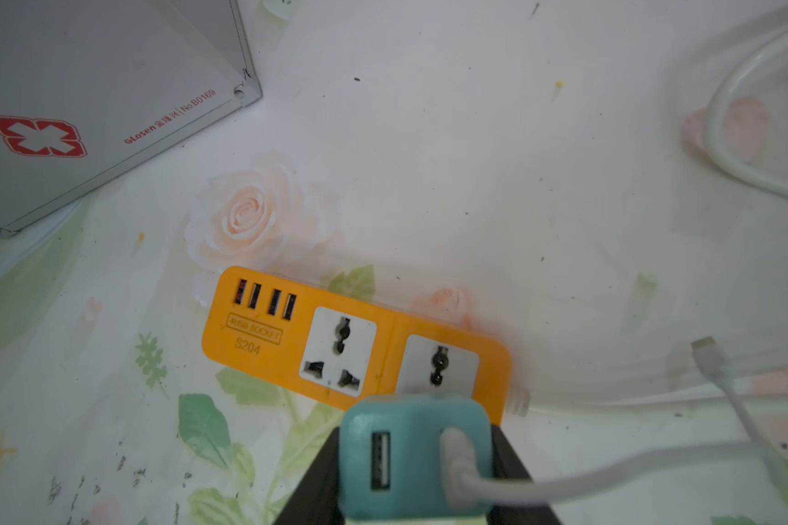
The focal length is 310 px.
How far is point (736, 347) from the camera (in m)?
0.145
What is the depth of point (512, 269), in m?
0.169
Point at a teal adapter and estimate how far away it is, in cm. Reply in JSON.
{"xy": [391, 431], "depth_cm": 8.6}
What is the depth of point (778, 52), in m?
0.155
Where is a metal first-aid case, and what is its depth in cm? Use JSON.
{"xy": [121, 65], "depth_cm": 17.2}
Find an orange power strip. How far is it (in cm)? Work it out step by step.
Pixel: (339, 349)
Opposite edges: (208, 314), (506, 398)
Apparent size = √((506 - 208)² + (398 - 314)²) = 310 px
Physical size ≈ 15.7 cm
Distance from the camera = focal length · physical size / apparent size = 310 · 15.7 / 310 = 15.7 cm
